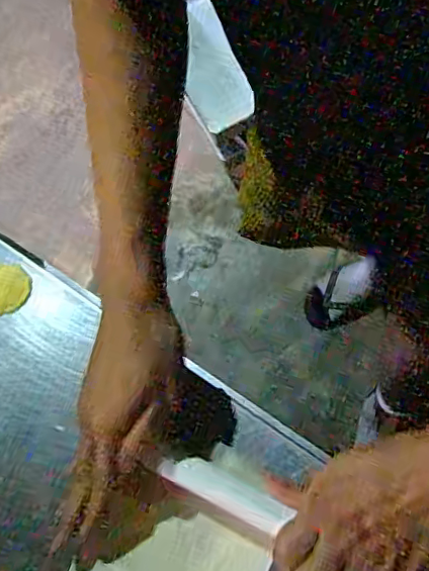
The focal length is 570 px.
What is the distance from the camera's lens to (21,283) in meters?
0.511

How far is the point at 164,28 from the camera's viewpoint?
15.63 inches

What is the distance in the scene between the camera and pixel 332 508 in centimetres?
36.8

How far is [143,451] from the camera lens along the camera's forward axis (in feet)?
1.389

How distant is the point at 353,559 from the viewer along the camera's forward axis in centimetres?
35.6

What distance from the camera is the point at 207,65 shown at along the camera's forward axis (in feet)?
1.349

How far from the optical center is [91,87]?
0.404 meters

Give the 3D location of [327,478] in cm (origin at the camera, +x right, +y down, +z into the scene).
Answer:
(7.5, 12.4, 38.0)

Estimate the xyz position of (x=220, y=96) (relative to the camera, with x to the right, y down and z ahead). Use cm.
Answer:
(0.5, -14.6, 42.0)

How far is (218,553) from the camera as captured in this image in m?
0.421

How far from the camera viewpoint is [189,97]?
41.9 centimetres

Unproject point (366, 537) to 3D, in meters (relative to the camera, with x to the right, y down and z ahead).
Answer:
(0.094, 0.151, 0.355)
